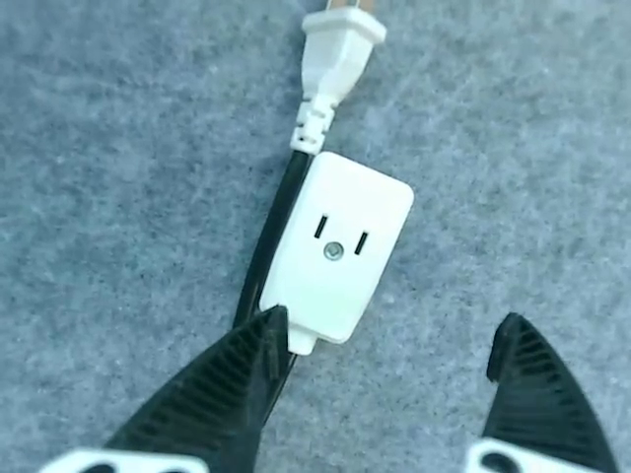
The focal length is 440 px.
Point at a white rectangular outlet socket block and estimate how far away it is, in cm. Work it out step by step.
Position in the image: (351, 209)
Edges: (291, 350), (368, 168)
Apparent span = sqrt((368 - 291)^2 + (350 - 168)^2) = 198 px
Physical span ≈ 5.6 cm
Depth = focal length * physical span / apparent span = 440 * 5.6 / 198 = 12.4 cm
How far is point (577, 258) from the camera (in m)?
0.142
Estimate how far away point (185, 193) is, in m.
0.137
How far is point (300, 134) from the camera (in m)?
0.128
